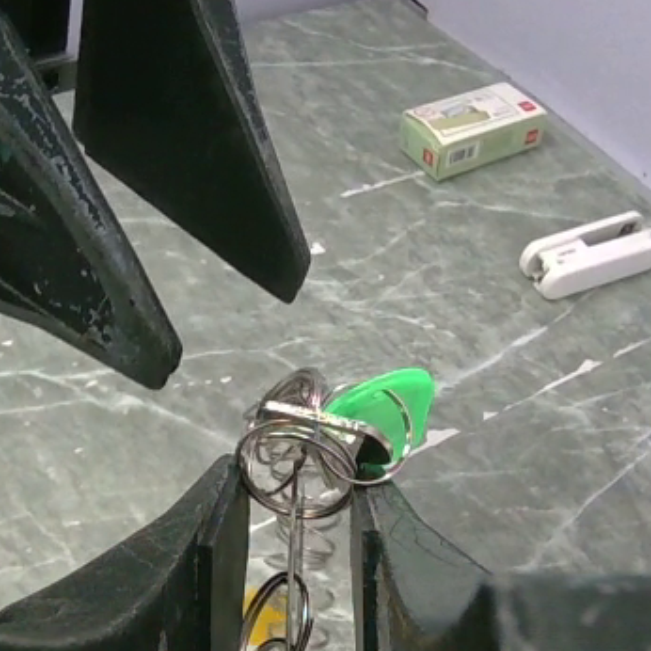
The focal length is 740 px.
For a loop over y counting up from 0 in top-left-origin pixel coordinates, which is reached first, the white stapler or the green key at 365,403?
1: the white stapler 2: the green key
1

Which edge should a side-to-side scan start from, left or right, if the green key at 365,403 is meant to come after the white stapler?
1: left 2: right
2

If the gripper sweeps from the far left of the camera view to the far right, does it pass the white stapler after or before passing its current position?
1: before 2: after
2

